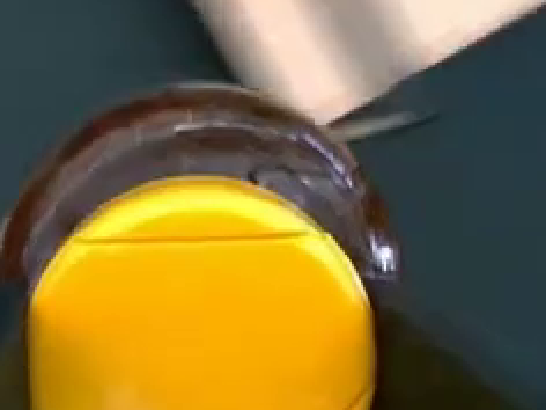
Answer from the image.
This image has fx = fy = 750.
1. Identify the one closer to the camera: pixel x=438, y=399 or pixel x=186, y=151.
pixel x=438, y=399
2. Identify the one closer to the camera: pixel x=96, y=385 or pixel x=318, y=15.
pixel x=96, y=385
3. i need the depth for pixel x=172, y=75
~37.2 centimetres
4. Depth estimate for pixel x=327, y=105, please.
~34.2 centimetres
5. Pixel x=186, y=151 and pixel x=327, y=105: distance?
~23.8 centimetres
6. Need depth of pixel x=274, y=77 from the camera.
~33.6 centimetres
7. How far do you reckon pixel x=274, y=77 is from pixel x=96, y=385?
~25.9 centimetres
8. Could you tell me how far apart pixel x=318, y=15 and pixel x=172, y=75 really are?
~7.9 centimetres
